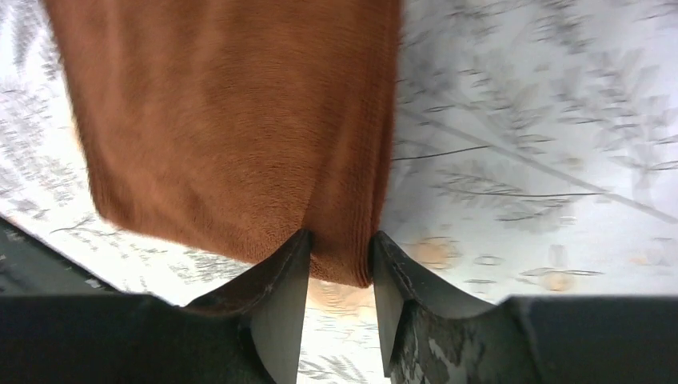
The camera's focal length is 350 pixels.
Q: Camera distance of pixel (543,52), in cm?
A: 10.5 centimetres or so.
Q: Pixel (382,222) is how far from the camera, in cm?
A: Approximately 14.9 centimetres.
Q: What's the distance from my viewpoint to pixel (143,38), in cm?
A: It's 14.2 centimetres away.
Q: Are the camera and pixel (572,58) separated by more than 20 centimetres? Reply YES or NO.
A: NO
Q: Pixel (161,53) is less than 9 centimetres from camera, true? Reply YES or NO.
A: NO
